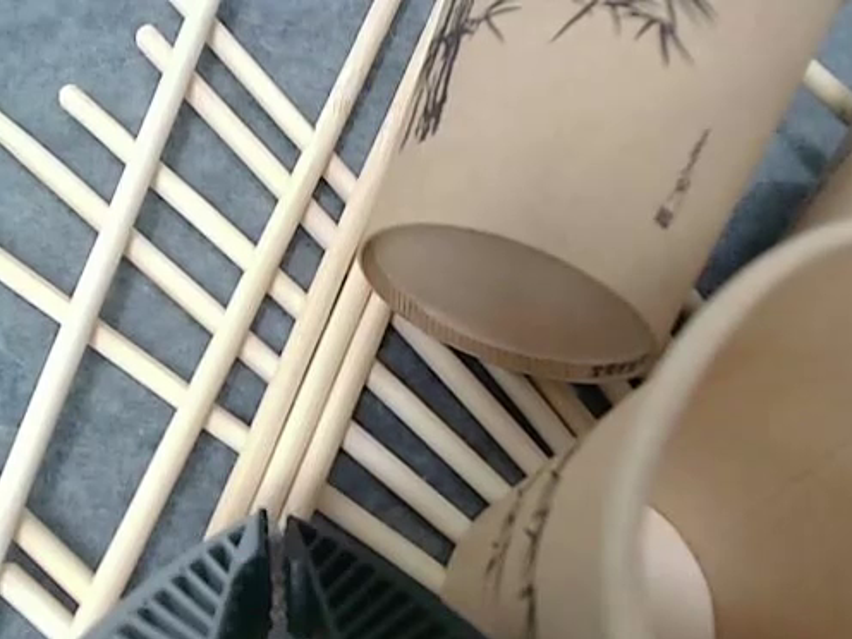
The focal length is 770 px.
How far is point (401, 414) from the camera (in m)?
0.158
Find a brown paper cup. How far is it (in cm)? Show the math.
Location: (588, 136)
Edge pixels: (428, 61), (727, 214)
Size in pixels = sqrt((727 - 428)^2 + (214 - 61)^2) = 336 px
Real size ≈ 4.9 cm
Depth = focal length * real size / size in pixels = 770 * 4.9 / 336 = 11.2 cm
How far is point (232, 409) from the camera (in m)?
0.155
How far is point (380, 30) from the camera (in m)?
0.174
